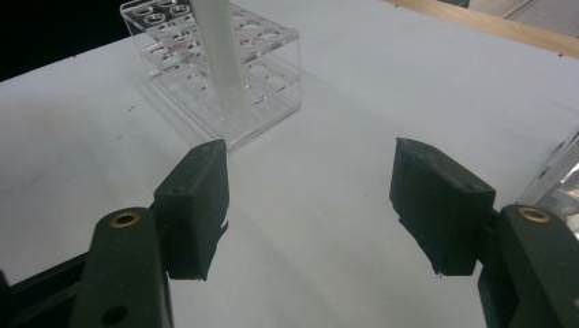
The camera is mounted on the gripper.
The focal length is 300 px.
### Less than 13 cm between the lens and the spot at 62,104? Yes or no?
no

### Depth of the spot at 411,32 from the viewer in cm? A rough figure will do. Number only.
36

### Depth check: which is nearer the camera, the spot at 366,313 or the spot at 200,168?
spot at 200,168

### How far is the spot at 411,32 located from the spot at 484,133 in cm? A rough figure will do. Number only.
18

